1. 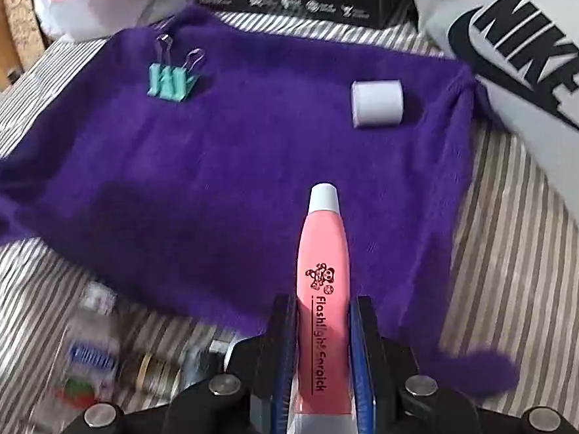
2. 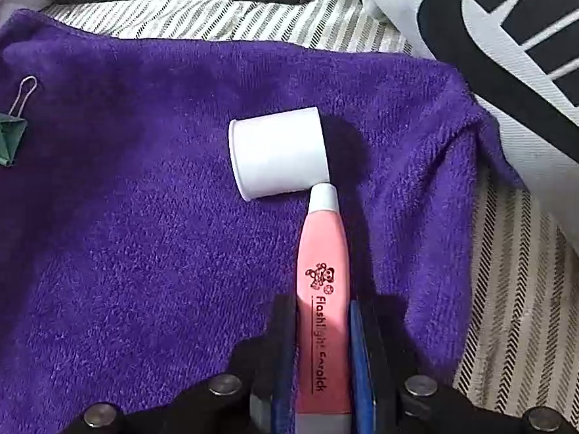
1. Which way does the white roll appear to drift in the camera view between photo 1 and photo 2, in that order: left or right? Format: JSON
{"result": "left"}
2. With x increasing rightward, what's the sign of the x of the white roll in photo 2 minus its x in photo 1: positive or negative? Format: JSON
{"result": "negative"}
